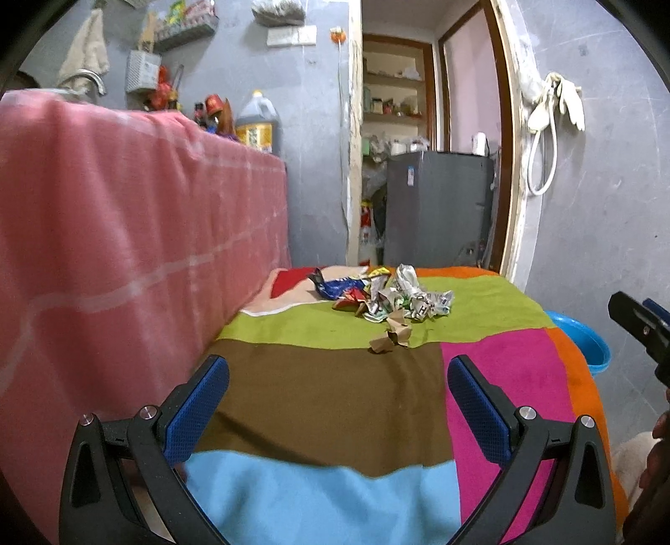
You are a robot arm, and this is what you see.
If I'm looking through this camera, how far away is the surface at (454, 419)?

18 centimetres.

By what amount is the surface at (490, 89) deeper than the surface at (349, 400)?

77 centimetres.

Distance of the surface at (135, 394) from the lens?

12 centimetres.

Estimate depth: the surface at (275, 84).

65 centimetres.

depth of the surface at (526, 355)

24 centimetres.

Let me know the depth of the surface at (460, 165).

114 centimetres.

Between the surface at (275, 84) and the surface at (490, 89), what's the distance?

126 centimetres.

